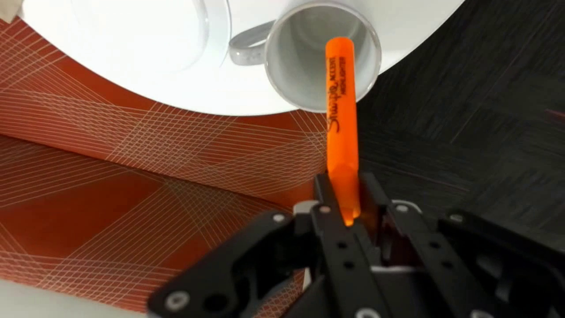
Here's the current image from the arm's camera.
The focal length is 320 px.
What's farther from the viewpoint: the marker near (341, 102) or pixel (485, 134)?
Pixel (485, 134) is the farther one.
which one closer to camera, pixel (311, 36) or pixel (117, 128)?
Pixel (311, 36).
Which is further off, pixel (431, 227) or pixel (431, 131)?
Pixel (431, 131) is further away.
